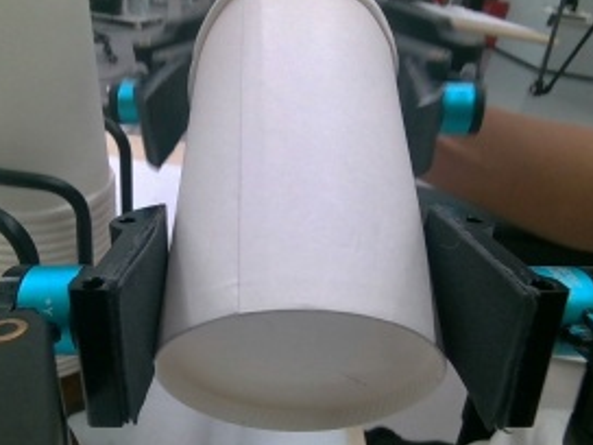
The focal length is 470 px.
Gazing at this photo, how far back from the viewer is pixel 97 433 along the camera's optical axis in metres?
0.226

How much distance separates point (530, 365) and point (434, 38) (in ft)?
0.433

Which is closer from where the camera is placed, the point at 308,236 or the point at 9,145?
the point at 308,236

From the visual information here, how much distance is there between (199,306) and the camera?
0.265 ft

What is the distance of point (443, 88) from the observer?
16.3 cm

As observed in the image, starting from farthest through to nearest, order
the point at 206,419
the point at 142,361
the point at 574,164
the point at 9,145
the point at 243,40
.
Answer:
the point at 574,164 → the point at 206,419 → the point at 9,145 → the point at 243,40 → the point at 142,361

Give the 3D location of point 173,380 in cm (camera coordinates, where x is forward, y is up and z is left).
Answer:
(9.2, -3.2, 2.5)

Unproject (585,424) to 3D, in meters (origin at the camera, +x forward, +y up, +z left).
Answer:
(0.075, -0.031, -0.043)

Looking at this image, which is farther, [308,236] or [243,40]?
[243,40]

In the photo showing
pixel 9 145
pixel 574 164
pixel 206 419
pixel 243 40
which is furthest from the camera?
pixel 574 164

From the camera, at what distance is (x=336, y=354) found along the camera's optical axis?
8.7 cm

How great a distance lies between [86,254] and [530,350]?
17.1 centimetres

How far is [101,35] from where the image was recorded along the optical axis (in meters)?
3.473

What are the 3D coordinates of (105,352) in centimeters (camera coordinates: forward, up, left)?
(7.4, -2.1, 3.1)

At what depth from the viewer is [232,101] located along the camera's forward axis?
0.104 m

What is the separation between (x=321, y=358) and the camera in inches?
3.47

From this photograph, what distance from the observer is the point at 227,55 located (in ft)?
0.401

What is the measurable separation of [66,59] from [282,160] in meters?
0.129

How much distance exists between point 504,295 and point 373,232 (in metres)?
0.024

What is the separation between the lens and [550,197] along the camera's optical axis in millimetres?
332

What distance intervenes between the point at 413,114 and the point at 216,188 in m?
0.096

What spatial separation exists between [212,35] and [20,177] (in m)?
0.092
